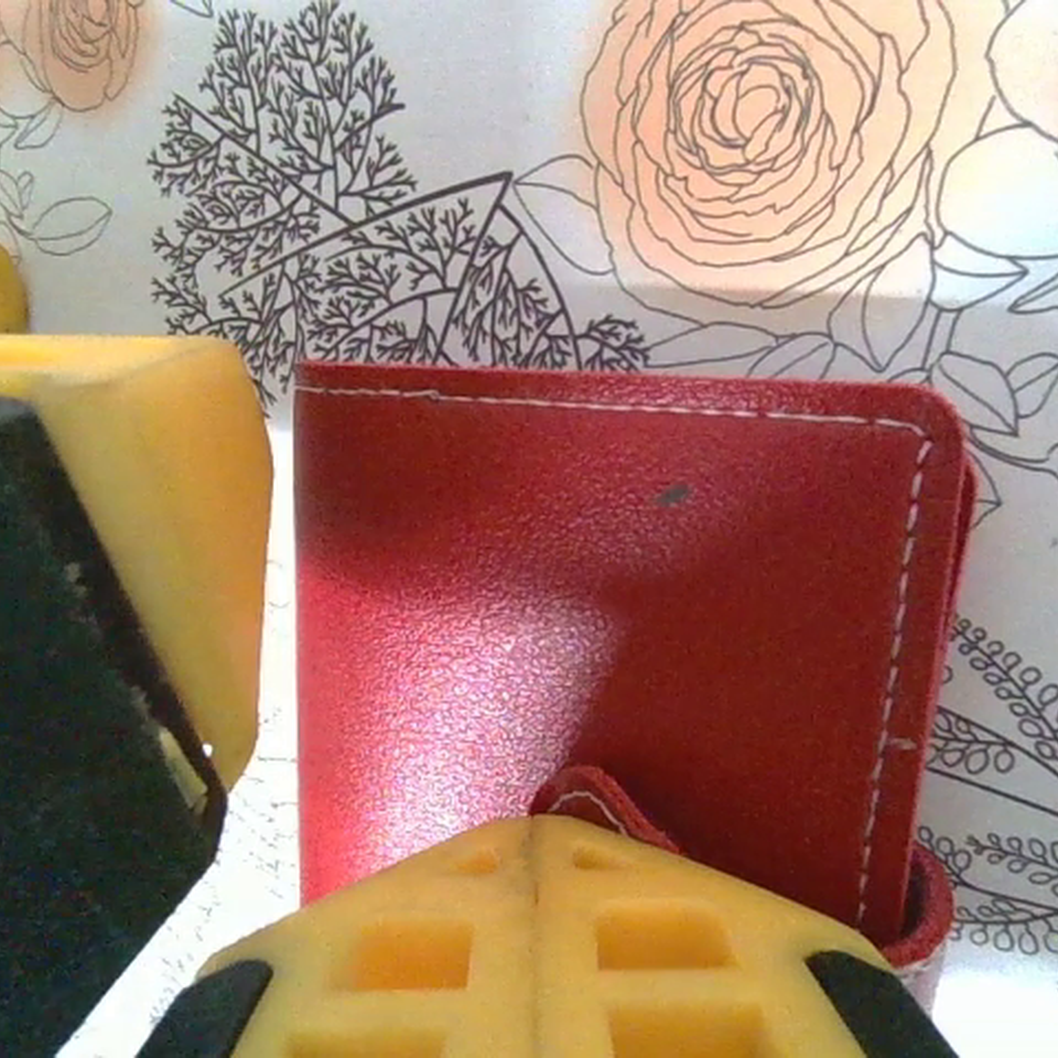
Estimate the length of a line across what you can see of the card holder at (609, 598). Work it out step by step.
Real size ≈ 4.4 cm
Opposite edges: (621, 824), (638, 374)
Size in the image = √((638 − 621)² + (824 − 374)²) = 450 px
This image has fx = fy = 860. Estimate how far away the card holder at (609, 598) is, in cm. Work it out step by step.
Distance from the camera = focal length × real size / size in the image = 860 × 4.4 / 450 = 8.4 cm
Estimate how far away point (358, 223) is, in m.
0.110
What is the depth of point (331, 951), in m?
0.065
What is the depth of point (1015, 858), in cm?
8.5
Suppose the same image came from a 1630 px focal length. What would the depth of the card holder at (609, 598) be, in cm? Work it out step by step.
Distance from the camera = focal length × real size / size in the image = 1630 × 4.4 / 450 = 15.9 cm
